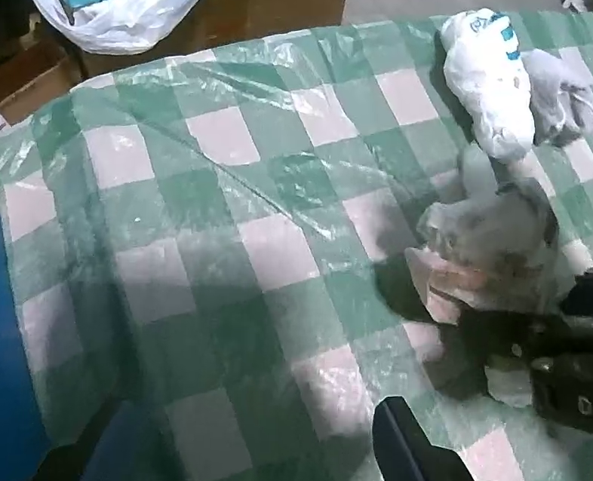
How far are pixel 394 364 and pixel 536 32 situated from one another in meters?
0.283

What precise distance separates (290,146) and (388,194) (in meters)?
0.057

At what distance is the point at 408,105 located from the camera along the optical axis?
26.4cm

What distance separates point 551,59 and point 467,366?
19.7cm

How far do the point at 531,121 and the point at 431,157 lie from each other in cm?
6.8

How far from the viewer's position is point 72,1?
0.334 meters

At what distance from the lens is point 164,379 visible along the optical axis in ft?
0.571

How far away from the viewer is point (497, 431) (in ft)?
0.650

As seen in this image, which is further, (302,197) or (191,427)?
(302,197)

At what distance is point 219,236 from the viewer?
210 mm

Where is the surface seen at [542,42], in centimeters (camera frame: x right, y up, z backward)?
(19.5, 15.8, -30.3)

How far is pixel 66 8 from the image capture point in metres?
0.344

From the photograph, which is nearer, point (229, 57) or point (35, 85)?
point (229, 57)

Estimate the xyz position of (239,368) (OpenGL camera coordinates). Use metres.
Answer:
(-0.023, -0.053, -0.186)

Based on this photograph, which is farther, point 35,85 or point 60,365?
point 35,85

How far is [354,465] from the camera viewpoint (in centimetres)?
17.9

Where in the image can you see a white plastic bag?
[126,9]

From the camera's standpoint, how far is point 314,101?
25.1cm
